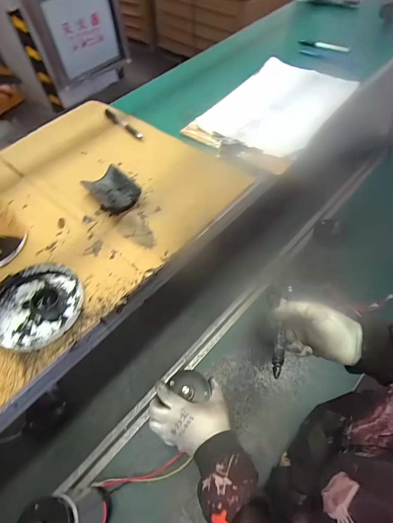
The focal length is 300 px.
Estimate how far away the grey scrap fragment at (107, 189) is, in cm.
51.0
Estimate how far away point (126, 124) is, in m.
0.613
